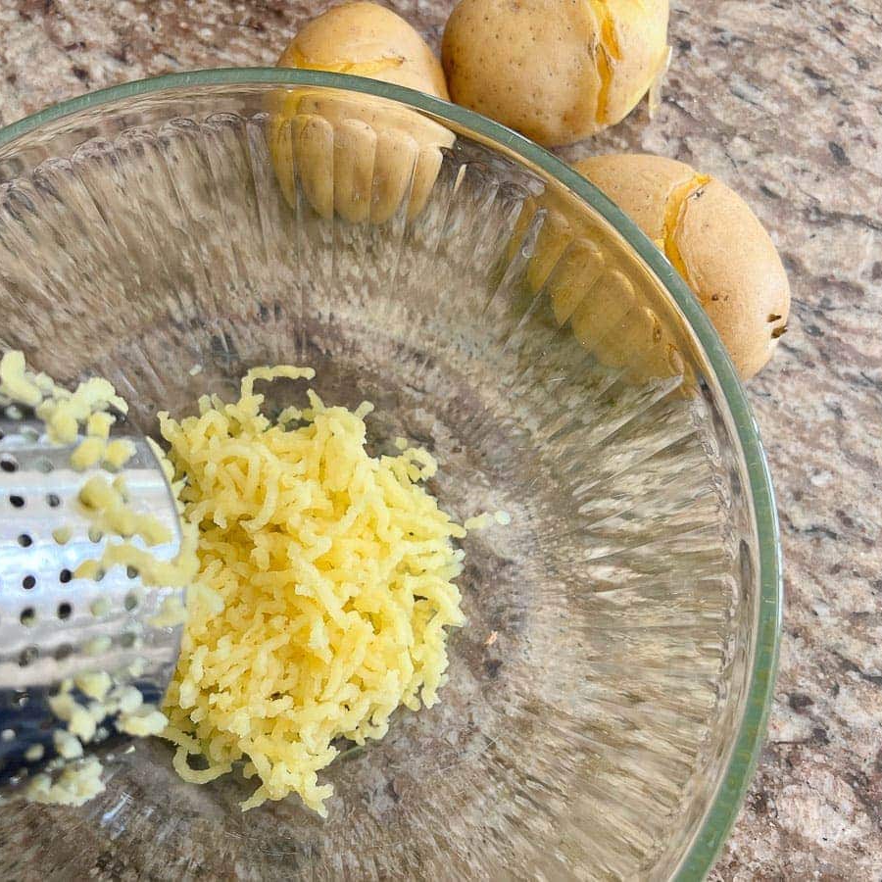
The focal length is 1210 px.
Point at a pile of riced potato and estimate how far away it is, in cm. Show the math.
Location: (260, 584)
Endpoints: (16, 352), (326, 810)
Size in the image = √((326 - 16)² + (810 - 352)²) = 553 px
True size ≈ 16.5 cm
Distance from the camera = focal length · true size / size in the image = 1210 · 16.5 / 553 = 36.1 cm
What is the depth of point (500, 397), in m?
0.404
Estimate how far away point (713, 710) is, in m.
0.340
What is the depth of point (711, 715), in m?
0.340
